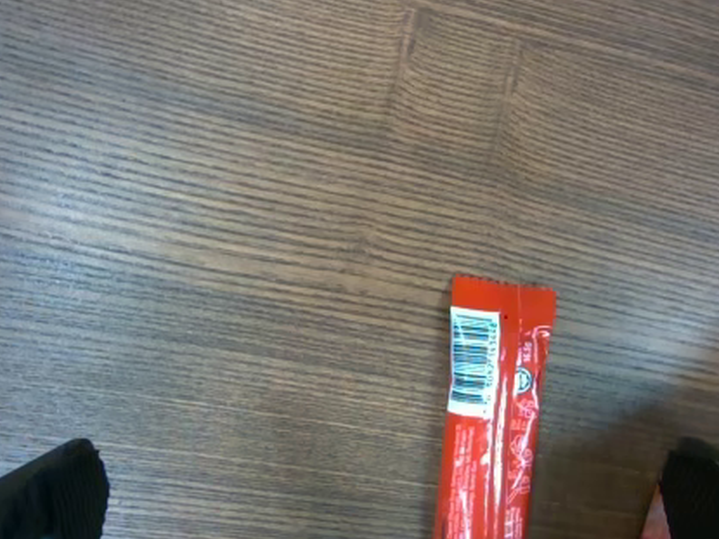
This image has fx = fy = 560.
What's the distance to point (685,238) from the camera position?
18.7 cm
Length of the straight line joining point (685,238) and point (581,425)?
7.4 cm
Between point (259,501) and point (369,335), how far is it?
6.0 cm
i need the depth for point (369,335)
17.5 cm
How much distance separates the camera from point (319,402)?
17.3 cm
